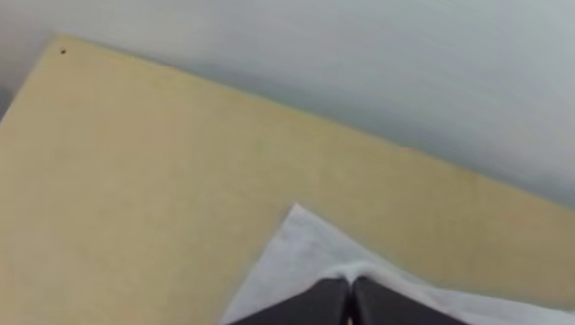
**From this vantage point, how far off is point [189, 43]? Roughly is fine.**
52 centimeters

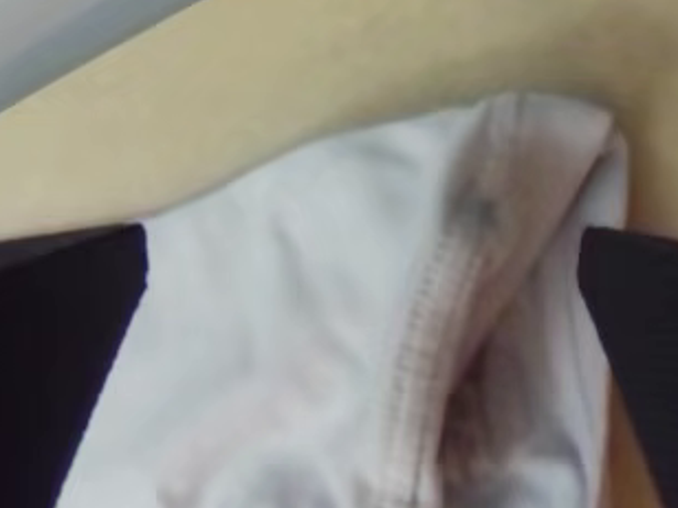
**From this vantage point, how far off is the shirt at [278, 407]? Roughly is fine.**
20 centimeters

